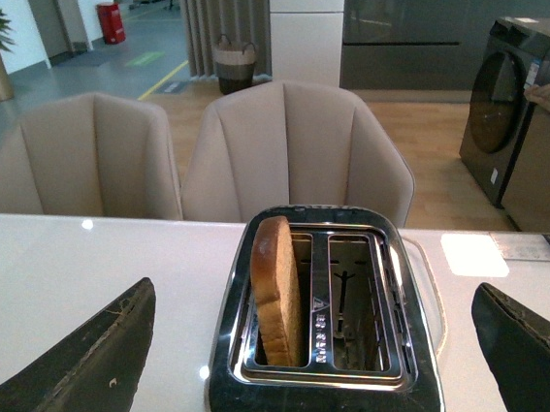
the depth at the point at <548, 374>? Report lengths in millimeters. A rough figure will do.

74

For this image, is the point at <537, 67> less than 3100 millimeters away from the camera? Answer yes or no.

yes

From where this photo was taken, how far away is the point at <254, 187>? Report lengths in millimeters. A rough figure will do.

892

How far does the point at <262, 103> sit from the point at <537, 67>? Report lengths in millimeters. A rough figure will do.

1560

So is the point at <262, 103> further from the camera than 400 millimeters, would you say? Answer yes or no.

yes

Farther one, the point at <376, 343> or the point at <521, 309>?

point at <376, 343>

